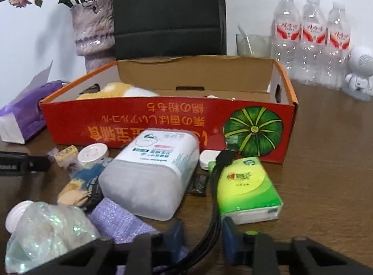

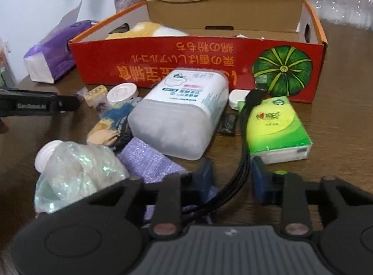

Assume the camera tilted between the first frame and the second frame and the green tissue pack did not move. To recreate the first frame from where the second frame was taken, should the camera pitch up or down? Up.
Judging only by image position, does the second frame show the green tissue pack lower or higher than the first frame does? Higher.
